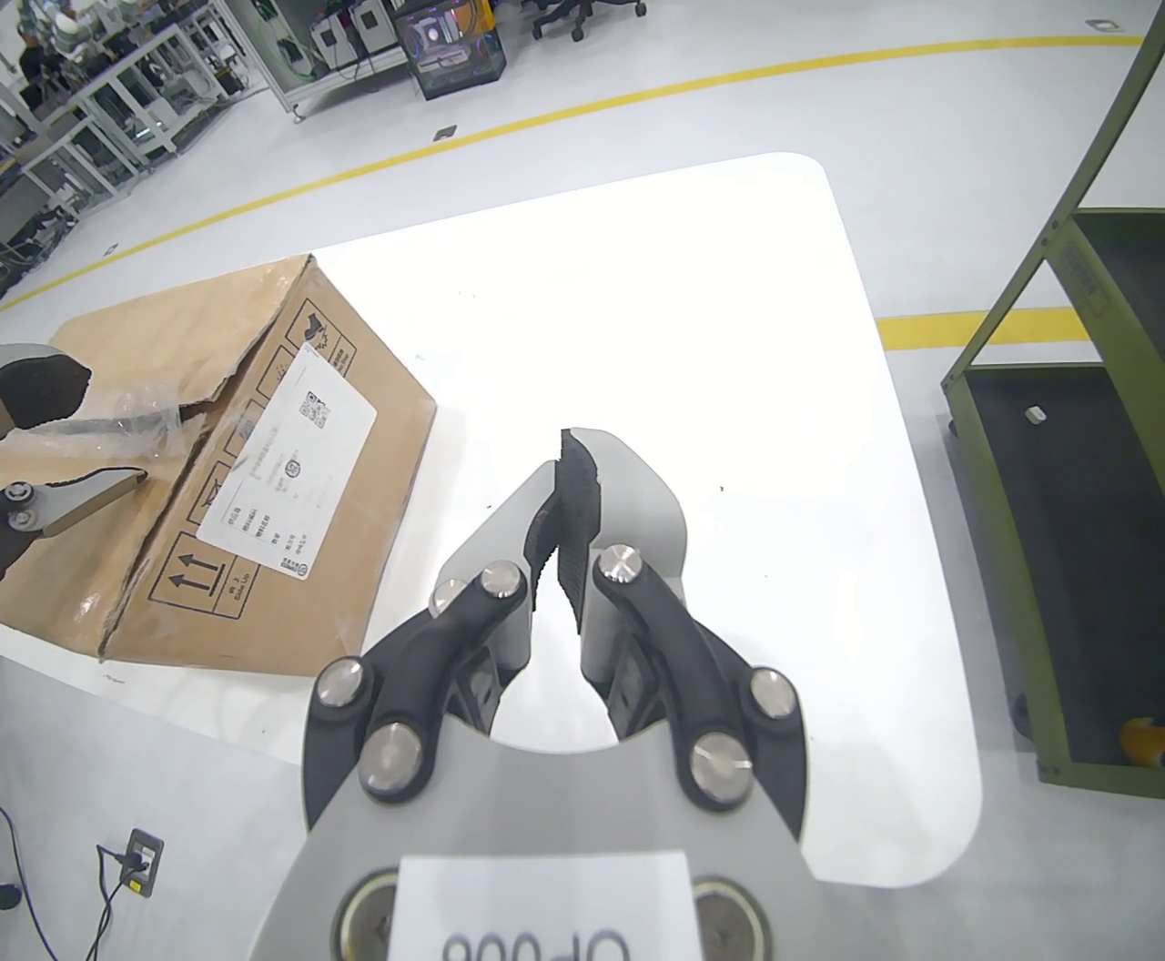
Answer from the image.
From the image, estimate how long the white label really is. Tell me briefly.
Physically, the white label is about 12.9 centimeters in length.
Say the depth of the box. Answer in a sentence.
Relative to the camera, the box sits at a depth of 27.5 centimeters.
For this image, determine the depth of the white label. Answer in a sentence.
The distance from the camera to the white label comes out to 25.9 centimeters.
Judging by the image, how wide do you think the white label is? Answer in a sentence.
To fit around the white label, the fingers should spread 6.8 centimeters.
